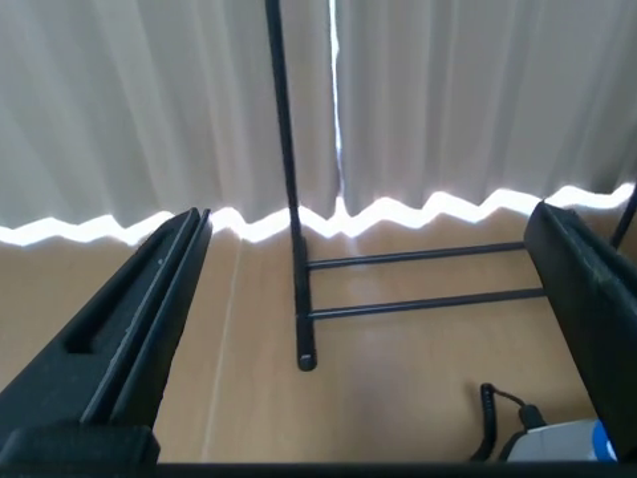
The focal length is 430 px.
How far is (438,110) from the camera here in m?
1.02

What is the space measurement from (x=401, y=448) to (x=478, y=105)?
0.76 metres

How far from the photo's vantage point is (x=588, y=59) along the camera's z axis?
0.94 meters

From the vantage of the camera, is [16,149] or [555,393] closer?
[555,393]

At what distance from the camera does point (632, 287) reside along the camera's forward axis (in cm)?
14.0

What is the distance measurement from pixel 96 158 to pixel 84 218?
0.22m

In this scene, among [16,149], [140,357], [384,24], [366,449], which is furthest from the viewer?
[16,149]

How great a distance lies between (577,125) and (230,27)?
0.85 m

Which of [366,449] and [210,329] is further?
[210,329]

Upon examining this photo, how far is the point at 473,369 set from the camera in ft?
2.77

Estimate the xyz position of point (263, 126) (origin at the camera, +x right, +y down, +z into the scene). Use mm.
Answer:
(-134, -273, 1062)

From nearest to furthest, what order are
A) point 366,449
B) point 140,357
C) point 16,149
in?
1. point 140,357
2. point 366,449
3. point 16,149

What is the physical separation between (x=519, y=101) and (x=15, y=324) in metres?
1.29

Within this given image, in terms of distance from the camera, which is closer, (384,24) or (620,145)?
(384,24)

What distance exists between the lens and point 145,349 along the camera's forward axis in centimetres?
13.0

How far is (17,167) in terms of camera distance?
3.672 feet

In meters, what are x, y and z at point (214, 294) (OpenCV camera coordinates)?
(-0.250, 0.131, 1.055)

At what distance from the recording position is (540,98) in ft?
3.33

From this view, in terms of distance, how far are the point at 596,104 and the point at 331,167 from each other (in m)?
0.66

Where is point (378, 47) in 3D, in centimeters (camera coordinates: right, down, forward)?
(13.1, -42.0, 94.5)

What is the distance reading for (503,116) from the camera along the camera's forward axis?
3.371ft

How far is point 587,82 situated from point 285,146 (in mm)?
738

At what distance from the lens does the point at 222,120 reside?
1.03 m
